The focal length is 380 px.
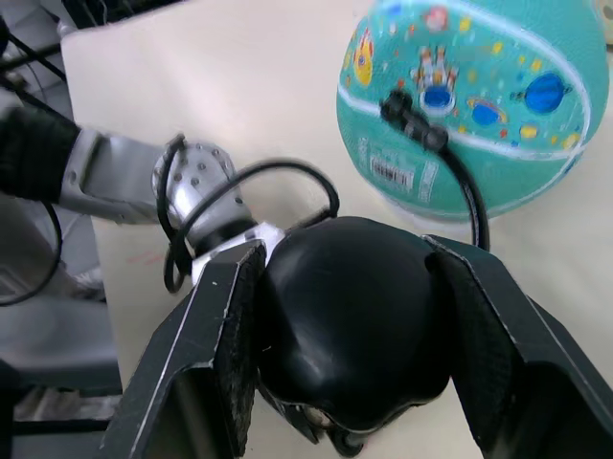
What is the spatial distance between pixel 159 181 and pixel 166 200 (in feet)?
0.044

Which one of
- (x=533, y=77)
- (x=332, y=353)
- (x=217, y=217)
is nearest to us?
(x=332, y=353)

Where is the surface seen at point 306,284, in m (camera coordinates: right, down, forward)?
(0.000, 0.012, 0.077)

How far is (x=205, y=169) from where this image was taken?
257 mm

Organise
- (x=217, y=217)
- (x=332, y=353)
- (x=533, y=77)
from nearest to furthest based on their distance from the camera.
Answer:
(x=332, y=353), (x=533, y=77), (x=217, y=217)

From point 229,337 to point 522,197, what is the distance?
0.200 meters

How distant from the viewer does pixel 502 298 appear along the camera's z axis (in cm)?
6.4

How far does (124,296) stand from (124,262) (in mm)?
34

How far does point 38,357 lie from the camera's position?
376 millimetres

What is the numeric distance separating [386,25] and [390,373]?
198mm

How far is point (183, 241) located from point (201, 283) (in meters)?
0.185

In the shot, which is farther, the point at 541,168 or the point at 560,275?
the point at 560,275

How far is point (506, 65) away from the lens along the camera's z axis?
0.176 metres

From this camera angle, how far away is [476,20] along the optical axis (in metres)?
0.180

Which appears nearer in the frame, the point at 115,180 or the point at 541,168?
the point at 541,168

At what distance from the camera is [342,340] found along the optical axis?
0.070 metres

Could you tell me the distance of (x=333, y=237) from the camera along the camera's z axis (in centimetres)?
8.7

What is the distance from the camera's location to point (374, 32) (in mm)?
213

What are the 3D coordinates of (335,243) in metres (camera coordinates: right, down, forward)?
(0.007, 0.004, 0.085)

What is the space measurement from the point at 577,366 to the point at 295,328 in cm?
4.7

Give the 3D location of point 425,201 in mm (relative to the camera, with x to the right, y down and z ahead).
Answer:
(74, -15, 230)

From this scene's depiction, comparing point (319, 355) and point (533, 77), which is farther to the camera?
point (533, 77)

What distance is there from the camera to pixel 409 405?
0.072 metres
